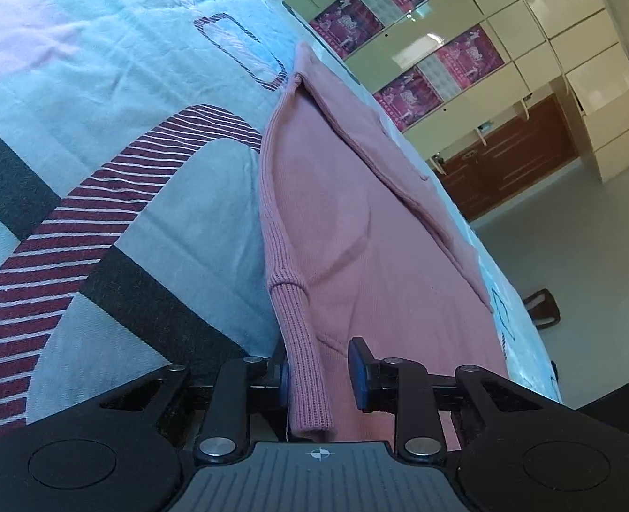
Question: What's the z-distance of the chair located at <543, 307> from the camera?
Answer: about 2.530 meters

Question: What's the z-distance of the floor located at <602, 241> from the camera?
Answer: about 2.390 meters

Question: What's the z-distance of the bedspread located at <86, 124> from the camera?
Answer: about 0.110 meters

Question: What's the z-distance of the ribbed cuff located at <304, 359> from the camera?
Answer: about 0.110 meters

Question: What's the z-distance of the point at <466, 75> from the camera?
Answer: about 2.292 meters

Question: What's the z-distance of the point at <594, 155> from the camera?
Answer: about 2.508 meters

